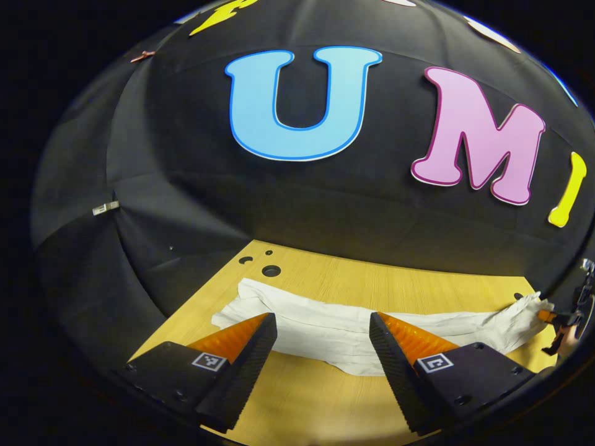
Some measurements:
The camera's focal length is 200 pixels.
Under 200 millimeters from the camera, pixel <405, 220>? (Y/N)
N
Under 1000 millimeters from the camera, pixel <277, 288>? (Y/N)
Y
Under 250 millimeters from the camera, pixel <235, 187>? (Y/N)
N
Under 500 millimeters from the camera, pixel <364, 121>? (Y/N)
Y
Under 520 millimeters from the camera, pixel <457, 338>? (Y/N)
Y
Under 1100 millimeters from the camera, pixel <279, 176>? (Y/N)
Y
